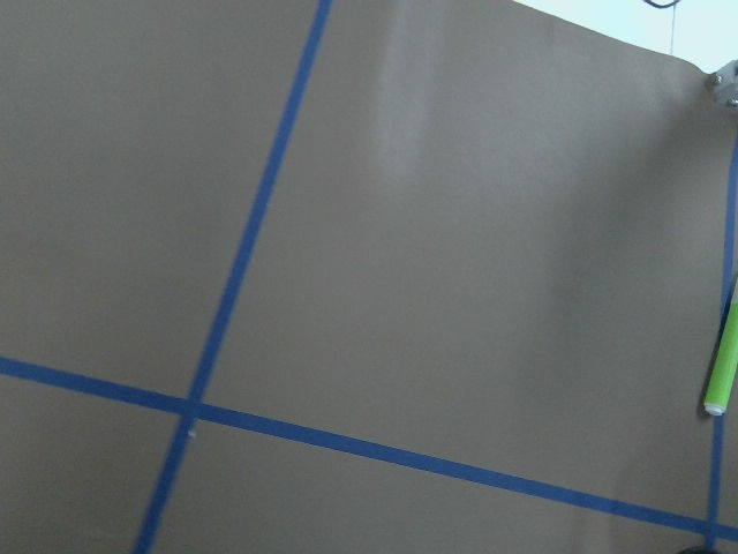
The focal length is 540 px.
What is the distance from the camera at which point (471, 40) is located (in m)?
0.44

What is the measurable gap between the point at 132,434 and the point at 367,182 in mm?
231

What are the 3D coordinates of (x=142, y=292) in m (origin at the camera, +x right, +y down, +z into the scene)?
(-0.147, 0.009, 0.347)

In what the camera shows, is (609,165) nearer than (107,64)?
No

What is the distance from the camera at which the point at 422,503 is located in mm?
363

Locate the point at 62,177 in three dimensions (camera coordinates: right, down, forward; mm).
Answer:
(-200, -67, 349)

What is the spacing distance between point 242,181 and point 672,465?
0.39m

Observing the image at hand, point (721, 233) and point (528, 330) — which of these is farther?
point (721, 233)

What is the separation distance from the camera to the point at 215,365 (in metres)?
0.35

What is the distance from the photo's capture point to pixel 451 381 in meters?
0.38

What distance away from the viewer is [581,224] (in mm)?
432

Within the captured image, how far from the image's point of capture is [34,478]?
0.31 meters

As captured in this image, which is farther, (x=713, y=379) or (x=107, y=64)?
(x=713, y=379)

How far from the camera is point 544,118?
443mm

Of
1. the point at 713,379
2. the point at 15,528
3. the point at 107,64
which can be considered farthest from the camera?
the point at 713,379

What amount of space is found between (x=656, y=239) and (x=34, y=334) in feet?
1.53

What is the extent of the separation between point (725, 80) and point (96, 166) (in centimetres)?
51.8

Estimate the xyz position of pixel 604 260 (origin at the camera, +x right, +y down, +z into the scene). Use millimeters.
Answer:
(190, -15, 431)

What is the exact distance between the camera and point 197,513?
331 millimetres

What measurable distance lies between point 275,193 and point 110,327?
13.9 centimetres

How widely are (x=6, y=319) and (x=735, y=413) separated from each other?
0.54m

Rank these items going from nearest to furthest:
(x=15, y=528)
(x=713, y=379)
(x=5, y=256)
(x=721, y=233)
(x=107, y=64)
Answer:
(x=15, y=528)
(x=5, y=256)
(x=107, y=64)
(x=713, y=379)
(x=721, y=233)

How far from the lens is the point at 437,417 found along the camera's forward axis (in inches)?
14.81
